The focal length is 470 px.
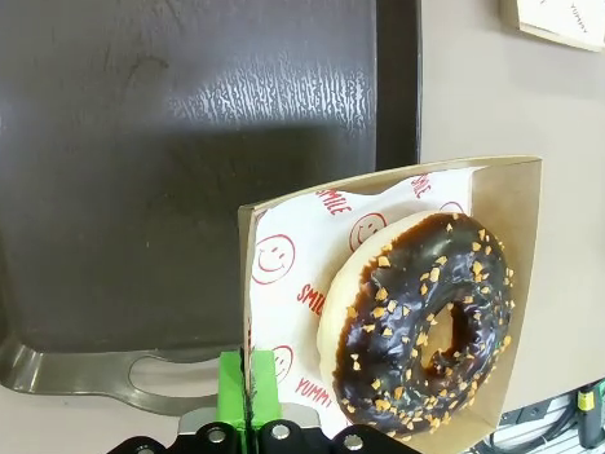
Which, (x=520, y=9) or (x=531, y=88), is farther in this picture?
(x=531, y=88)

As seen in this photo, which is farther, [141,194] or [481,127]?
[481,127]

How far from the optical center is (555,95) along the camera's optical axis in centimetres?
32.0

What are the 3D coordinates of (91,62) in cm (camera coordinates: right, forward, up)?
(-11.9, 23.9, 9.5)

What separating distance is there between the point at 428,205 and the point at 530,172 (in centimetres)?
4.7

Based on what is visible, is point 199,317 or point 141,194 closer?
point 141,194

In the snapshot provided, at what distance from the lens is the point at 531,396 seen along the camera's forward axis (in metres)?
0.41

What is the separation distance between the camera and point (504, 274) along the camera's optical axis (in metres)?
0.18

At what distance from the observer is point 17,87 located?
0.23 metres

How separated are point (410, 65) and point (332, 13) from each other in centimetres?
5.6

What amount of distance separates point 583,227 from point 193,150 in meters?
0.33

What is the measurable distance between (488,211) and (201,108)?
0.550ft

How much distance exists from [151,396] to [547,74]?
36.7cm

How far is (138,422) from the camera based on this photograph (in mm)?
314

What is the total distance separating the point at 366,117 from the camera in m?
0.29

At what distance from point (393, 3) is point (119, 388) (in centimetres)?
30.2

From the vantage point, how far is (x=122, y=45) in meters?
0.24

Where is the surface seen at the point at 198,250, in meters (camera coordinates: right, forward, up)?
(-0.065, 0.287, -0.015)

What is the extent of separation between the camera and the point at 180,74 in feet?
0.83

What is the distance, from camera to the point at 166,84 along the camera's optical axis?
25.3cm

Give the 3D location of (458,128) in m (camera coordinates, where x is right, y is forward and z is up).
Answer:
(0.108, 0.308, 0.067)
